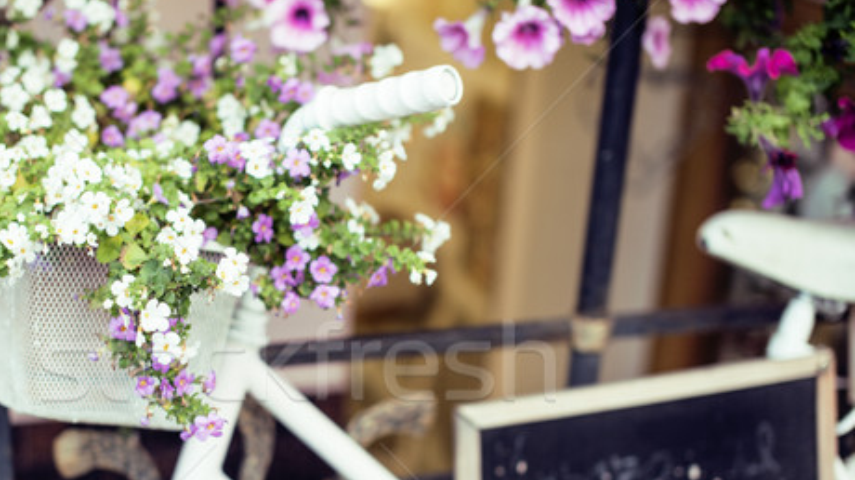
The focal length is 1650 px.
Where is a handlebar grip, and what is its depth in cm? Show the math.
Location: (376, 101)
Edge pixels: (283, 127), (460, 80)
Size in pixels = sqrt((460 - 283)^2 + (127 - 80)^2) = 183 px
Actual size: about 15.6 cm
Distance = focal length * actual size / size in pixels = 1650 * 15.6 / 183 = 140.7 cm
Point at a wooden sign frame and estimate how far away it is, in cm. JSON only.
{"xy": [627, 404], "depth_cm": 182.4}
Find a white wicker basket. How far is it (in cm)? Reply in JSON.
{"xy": [49, 337], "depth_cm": 149.4}
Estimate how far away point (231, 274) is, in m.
1.459
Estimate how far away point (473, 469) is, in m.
1.805
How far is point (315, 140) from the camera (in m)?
1.479
